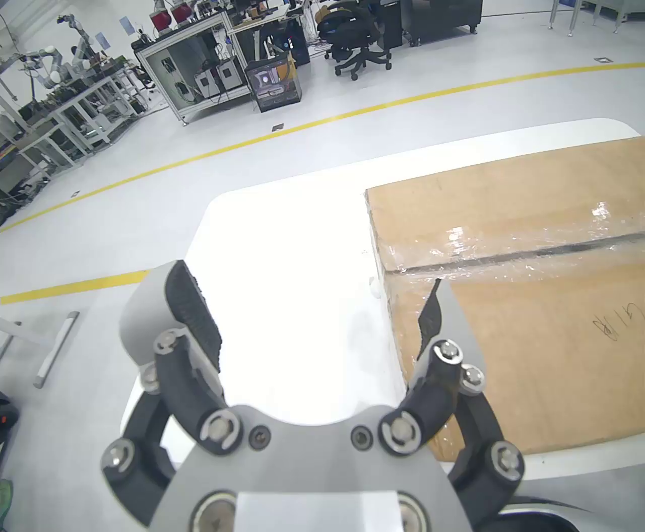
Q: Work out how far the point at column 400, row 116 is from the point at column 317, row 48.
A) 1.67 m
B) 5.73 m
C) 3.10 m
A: C
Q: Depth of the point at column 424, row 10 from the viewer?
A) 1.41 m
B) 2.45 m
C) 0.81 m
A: B
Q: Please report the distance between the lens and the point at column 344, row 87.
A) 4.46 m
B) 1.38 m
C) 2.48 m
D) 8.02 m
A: C
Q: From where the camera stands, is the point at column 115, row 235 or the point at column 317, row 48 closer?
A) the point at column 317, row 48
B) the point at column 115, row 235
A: B
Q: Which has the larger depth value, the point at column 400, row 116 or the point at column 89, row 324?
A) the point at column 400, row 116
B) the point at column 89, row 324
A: A
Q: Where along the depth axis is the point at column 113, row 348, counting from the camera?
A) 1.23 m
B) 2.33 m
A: A
